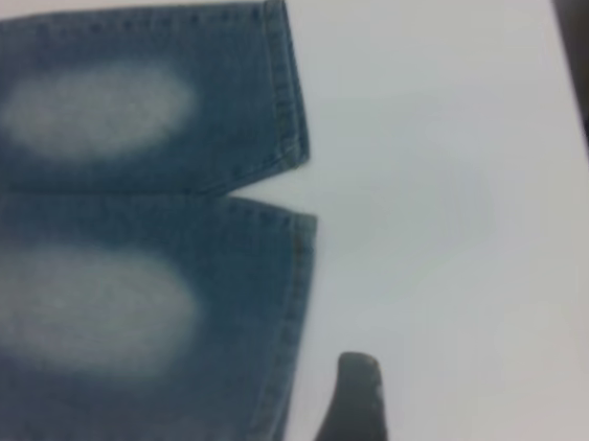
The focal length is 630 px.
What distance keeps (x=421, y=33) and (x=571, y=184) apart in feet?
0.615

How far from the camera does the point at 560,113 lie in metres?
0.528

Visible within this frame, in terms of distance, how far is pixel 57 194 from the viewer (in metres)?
0.530

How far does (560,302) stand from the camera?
46.2 centimetres

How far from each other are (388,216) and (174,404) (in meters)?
0.214

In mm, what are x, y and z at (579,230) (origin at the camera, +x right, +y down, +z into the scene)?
(215, 8, 484)

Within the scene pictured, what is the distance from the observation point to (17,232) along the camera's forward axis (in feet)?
1.699

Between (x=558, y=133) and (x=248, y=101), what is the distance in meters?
0.259

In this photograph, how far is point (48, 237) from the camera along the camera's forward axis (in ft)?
1.682

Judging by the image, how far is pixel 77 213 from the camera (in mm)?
519

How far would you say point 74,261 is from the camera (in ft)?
1.646

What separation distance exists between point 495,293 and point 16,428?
357mm

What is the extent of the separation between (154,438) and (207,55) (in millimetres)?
333

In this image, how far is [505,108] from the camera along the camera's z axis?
0.534 metres

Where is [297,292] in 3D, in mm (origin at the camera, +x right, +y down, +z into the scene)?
(2, 54, 477)

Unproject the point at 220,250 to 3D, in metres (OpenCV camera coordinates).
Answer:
(-0.058, 0.023, 0.493)

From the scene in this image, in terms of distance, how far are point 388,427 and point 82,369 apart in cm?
22.4

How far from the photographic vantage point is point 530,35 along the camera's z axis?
1.843 feet
